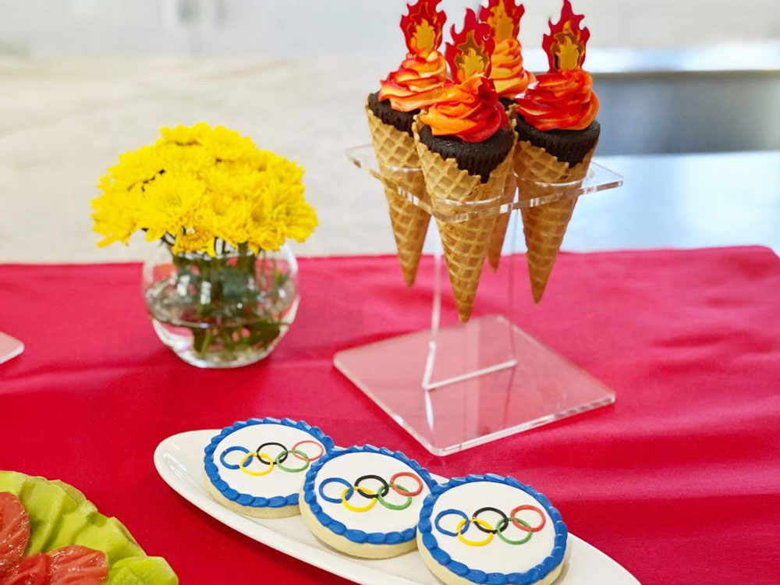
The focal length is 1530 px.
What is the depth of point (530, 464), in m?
1.083
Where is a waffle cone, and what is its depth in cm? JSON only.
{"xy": [463, 231], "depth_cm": 109.3}
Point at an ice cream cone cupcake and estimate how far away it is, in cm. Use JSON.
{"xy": [466, 157], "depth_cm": 104.9}
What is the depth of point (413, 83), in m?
1.111
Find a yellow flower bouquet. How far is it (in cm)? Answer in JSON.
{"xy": [211, 240], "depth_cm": 112.5}
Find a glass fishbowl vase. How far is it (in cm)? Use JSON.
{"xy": [221, 303], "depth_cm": 117.7}
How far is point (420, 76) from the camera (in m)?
1.109
